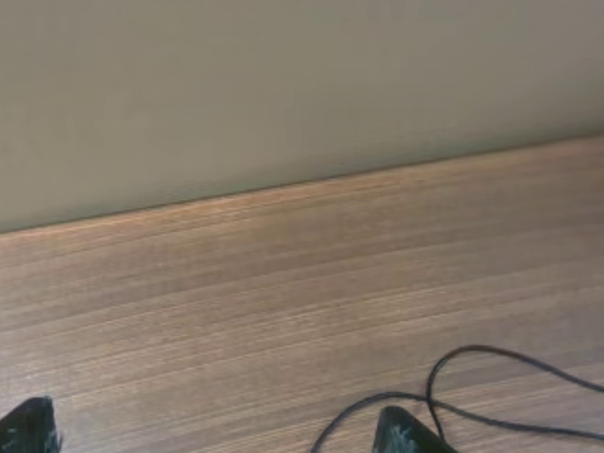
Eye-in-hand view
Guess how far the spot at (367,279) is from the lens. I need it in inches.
Approximately 21.8 inches
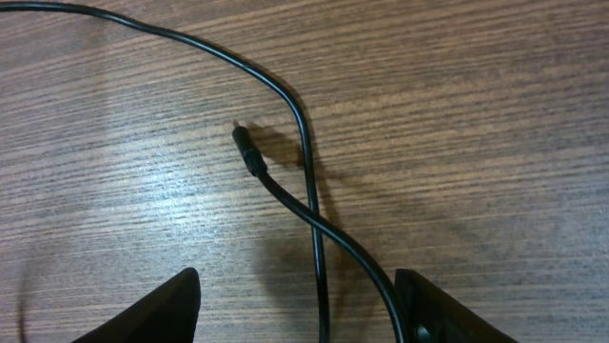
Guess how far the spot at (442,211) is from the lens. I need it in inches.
Approximately 4.2 inches
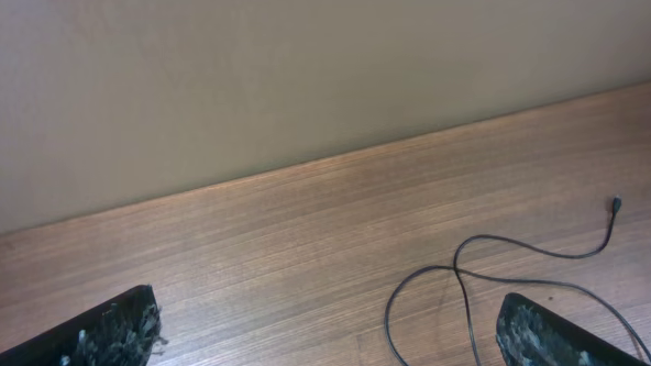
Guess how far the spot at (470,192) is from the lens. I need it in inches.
Approximately 21.0 inches
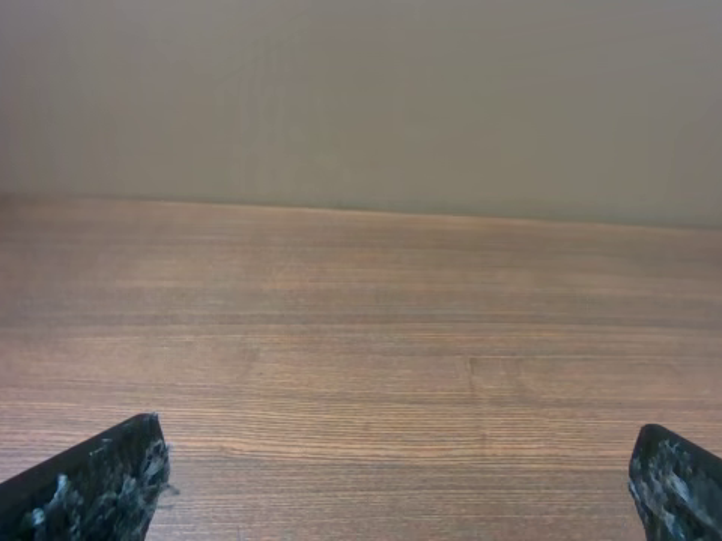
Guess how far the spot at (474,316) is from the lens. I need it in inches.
Approximately 16.9 inches
